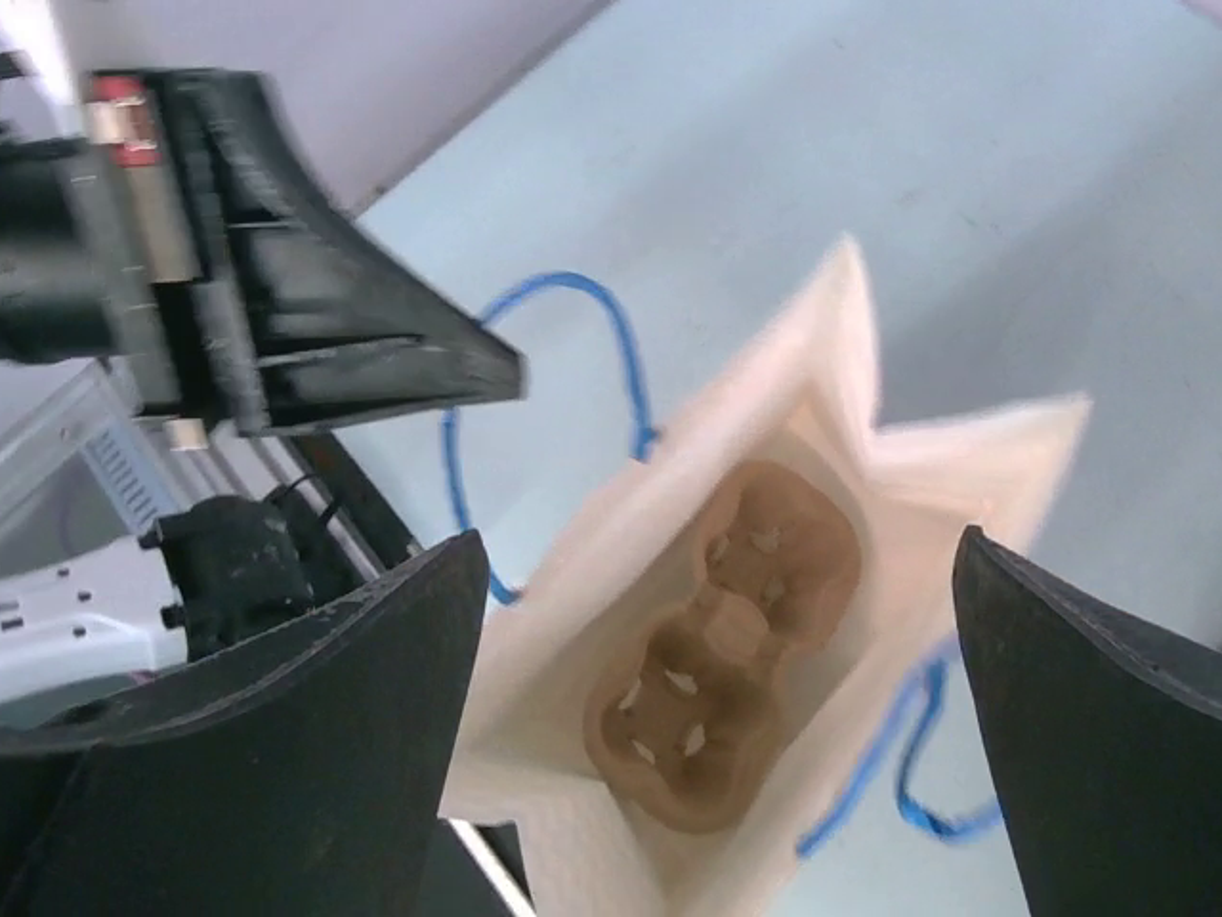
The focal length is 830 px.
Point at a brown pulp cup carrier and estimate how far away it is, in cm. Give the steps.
Position in the image: (682, 705)
Endpoints: (637, 804), (822, 494)
Span in the image = √((822 - 637)² + (804 - 494)²) = 361 px
True span ≈ 21.5 cm
Depth = focal length · true span / span in the image = 830 · 21.5 / 361 = 49.4 cm
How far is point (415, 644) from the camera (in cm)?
11.3
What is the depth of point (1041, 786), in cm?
10.9
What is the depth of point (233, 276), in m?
0.228
